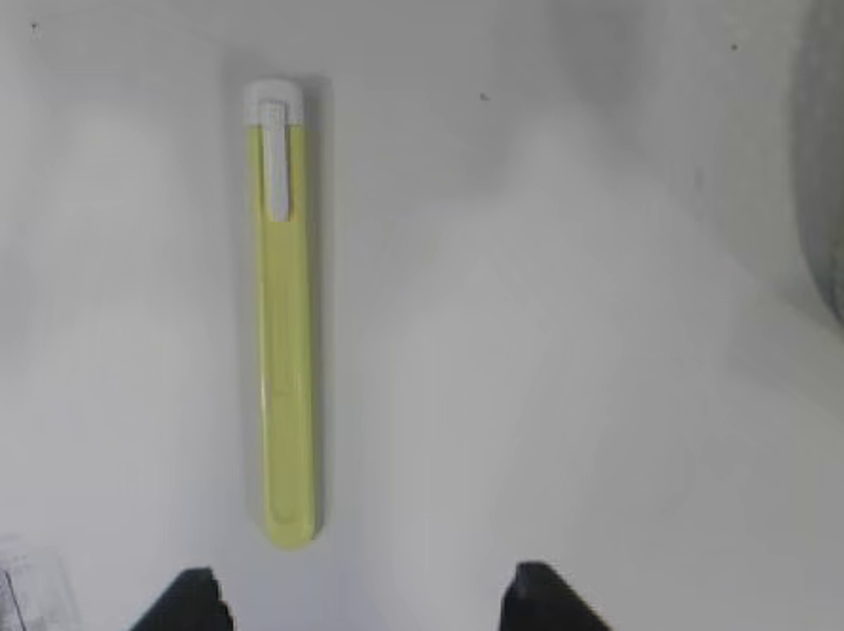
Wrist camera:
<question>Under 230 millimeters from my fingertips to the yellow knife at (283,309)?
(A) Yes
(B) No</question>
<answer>A</answer>
